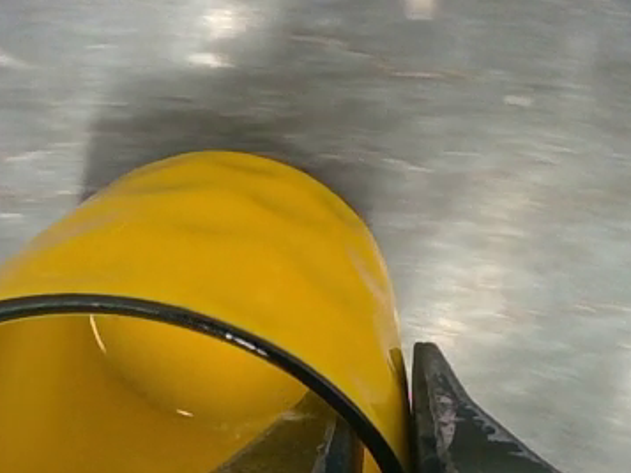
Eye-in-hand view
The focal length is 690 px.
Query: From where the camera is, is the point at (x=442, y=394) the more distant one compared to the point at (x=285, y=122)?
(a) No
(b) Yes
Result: (a) No
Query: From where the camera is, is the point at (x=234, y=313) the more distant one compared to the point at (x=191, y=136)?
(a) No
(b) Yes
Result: (a) No
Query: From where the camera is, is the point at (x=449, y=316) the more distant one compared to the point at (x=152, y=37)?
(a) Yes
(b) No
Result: (a) Yes
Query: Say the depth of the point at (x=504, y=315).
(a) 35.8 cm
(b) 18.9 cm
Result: (b) 18.9 cm
